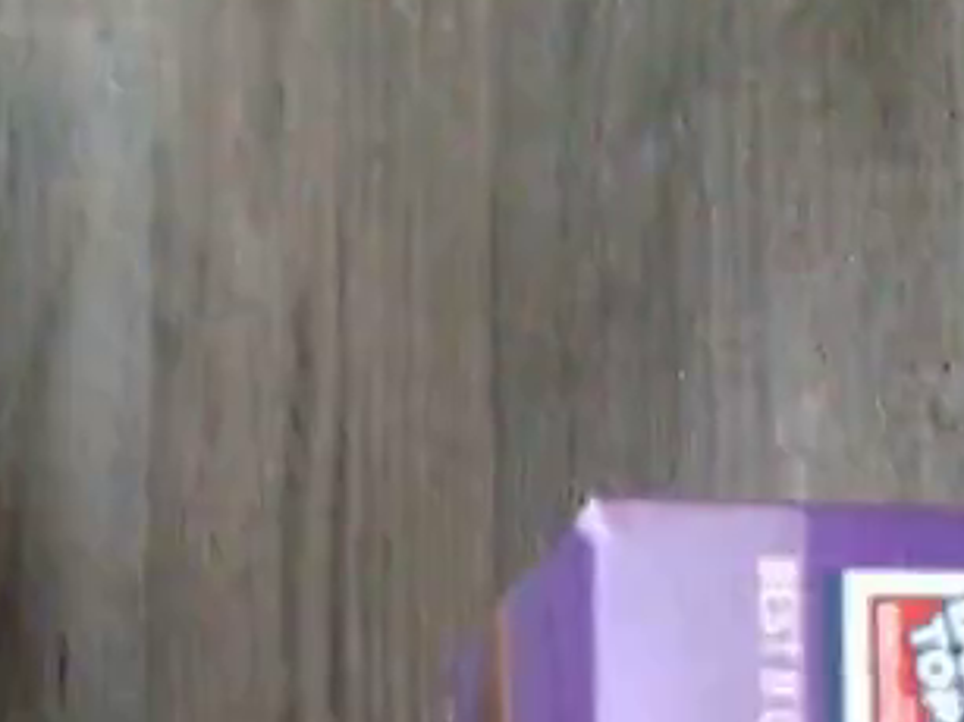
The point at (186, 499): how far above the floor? 0.0 inches
